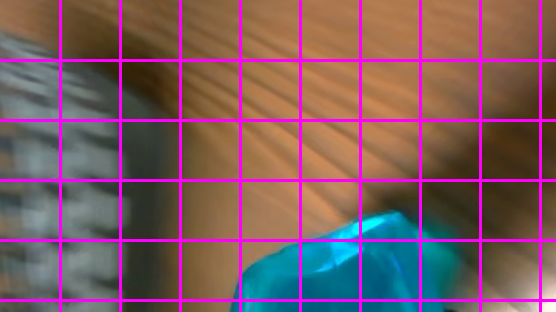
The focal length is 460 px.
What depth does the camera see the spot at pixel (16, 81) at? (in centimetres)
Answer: 27.0 cm
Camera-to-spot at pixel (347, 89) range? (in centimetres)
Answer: 19.4 cm
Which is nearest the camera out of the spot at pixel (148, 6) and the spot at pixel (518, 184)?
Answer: the spot at pixel (518, 184)
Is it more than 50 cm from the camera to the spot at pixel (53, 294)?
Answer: no
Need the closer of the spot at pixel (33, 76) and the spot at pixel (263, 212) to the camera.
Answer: the spot at pixel (263, 212)
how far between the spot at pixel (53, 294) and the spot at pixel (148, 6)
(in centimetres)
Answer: 18.7 cm
